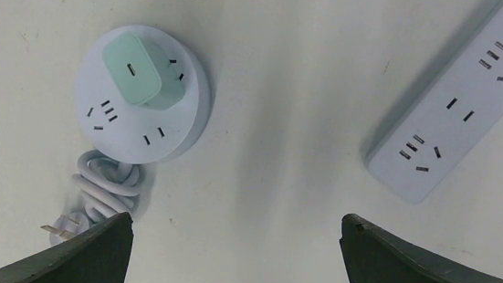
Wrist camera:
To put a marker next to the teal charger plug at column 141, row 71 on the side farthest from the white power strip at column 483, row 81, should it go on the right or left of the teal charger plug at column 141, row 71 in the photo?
left

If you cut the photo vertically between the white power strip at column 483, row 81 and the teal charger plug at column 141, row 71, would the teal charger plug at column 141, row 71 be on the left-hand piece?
yes

